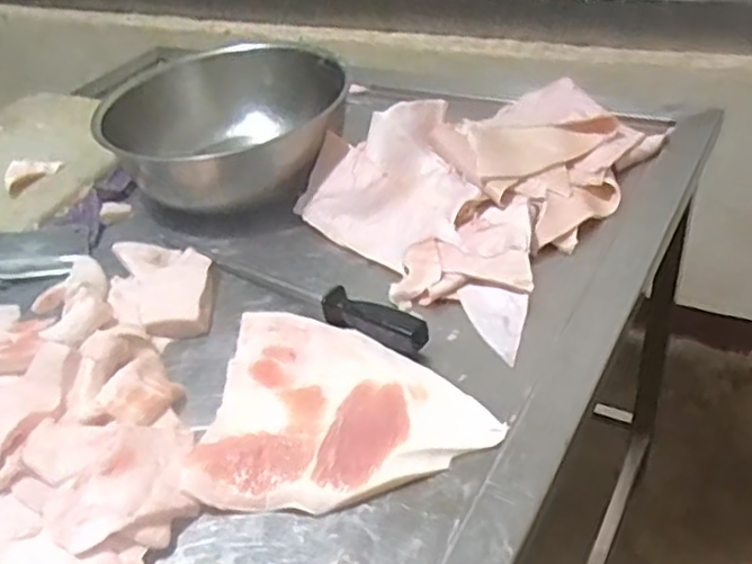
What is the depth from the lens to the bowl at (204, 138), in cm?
103.0
